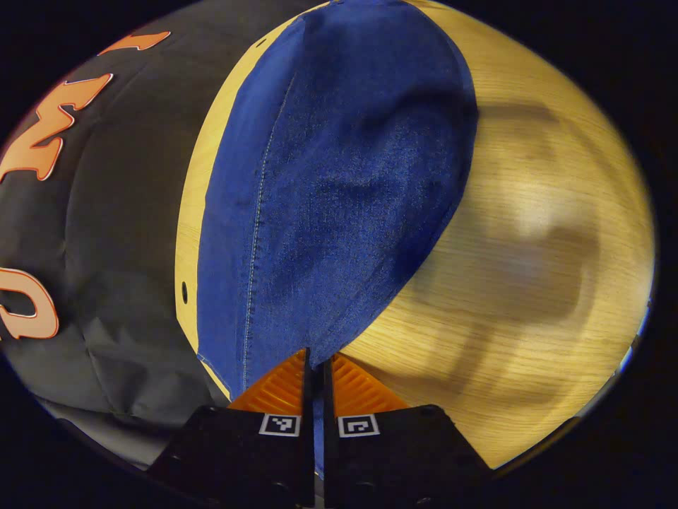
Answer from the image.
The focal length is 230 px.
Tell me the distance from the viewpoint to the spot at [246, 273].
a: 0.20 m b: 0.11 m
a
Tell me the distance from the viewpoint to the spot at [348, 278].
a: 0.56 m b: 0.28 m c: 0.14 m d: 0.07 m
c
Tell me the distance from the viewpoint to the spot at [486, 218].
a: 0.09 m b: 0.05 m
a
Tell me the distance from the viewpoint to the spot at [411, 165].
a: 0.11 m b: 0.06 m
a
Tell me the distance from the viewpoint to the spot at [476, 328].
a: 0.09 m b: 0.16 m c: 0.05 m
a
Tell me the distance from the viewpoint to the spot at [395, 139].
a: 0.11 m b: 0.23 m
a
Estimate the real-world distance between the spot at [348, 278] and the spot at [476, 328].
a: 0.08 m b: 0.17 m c: 0.37 m
a
If I'm looking through this camera, how far away is the spot at [461, 346]?
a: 0.09 m b: 0.14 m
a
